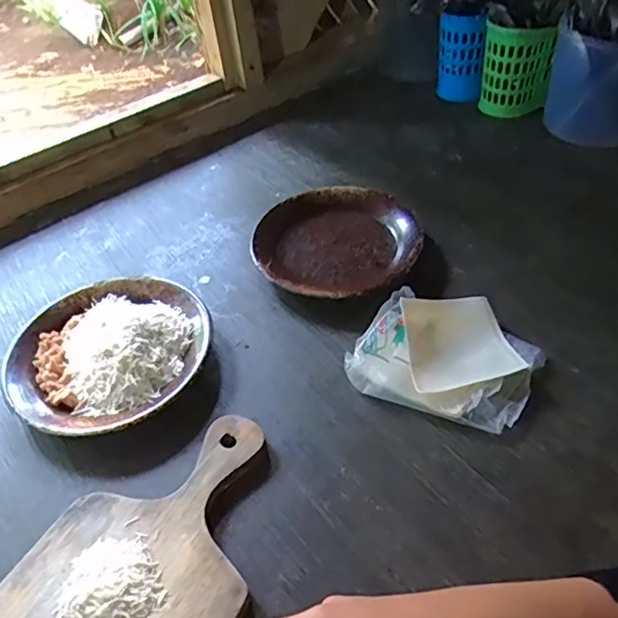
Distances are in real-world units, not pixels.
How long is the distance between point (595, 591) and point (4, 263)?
2.213ft

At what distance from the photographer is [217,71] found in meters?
0.852

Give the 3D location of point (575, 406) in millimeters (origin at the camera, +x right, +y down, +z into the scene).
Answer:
(227, 83, 489)

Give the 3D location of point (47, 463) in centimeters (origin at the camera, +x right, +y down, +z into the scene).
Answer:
(-22.1, 13.1, 48.6)

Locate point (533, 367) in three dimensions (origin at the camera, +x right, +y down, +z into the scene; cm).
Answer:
(19.9, 5.2, 50.7)

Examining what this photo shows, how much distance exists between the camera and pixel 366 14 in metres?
1.023

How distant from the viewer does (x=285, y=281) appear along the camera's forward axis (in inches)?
23.39

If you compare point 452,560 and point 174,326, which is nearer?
point 452,560

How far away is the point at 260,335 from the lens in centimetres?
57.6

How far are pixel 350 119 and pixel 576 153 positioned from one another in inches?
12.38

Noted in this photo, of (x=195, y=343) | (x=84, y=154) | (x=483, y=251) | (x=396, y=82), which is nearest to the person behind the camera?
(x=195, y=343)

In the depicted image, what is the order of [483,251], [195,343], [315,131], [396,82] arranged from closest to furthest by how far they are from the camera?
[195,343]
[483,251]
[315,131]
[396,82]

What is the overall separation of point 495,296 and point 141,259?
1.313ft

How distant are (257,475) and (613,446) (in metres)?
0.289

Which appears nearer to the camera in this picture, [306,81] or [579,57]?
[579,57]

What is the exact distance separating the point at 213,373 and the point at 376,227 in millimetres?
257

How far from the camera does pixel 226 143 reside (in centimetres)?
85.0

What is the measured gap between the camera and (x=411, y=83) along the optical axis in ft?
3.039

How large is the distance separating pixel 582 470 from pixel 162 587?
0.326 meters

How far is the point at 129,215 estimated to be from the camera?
0.742 meters

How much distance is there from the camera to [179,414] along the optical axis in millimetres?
501

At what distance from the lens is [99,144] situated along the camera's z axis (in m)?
0.766

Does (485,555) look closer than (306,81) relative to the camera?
Yes
